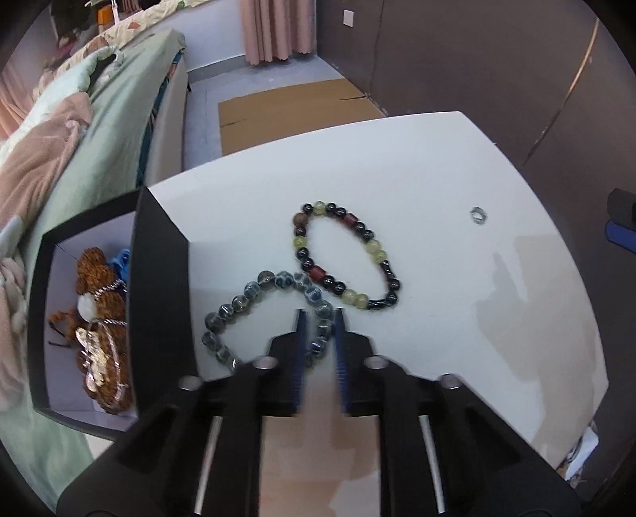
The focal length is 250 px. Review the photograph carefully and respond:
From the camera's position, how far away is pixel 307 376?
11.8 cm

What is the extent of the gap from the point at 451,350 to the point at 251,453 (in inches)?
4.87

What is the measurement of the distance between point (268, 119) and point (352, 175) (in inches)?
36.19

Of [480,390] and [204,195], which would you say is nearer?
[480,390]

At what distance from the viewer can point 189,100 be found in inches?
40.72

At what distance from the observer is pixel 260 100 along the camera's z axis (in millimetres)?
976

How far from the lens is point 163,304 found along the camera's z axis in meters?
0.099

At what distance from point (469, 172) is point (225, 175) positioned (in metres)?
0.206

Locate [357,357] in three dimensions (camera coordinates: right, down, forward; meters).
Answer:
(0.015, 0.038, 0.086)

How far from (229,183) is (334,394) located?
15.8cm

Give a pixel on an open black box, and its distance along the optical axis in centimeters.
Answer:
(159, 278), 10.0 centimeters

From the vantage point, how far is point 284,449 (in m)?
0.099

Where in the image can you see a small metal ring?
(478,215)

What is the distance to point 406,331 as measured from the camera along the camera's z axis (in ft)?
0.418

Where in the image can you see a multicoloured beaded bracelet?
(374, 247)

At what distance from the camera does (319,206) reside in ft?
0.507

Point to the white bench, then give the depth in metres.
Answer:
(437,167), 0.179 metres

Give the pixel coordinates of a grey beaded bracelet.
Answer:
(243, 302)

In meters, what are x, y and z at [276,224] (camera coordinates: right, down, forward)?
(-0.027, -0.020, 0.155)

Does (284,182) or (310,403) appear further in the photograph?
(284,182)

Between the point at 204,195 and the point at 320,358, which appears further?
the point at 204,195

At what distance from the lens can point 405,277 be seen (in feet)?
0.462
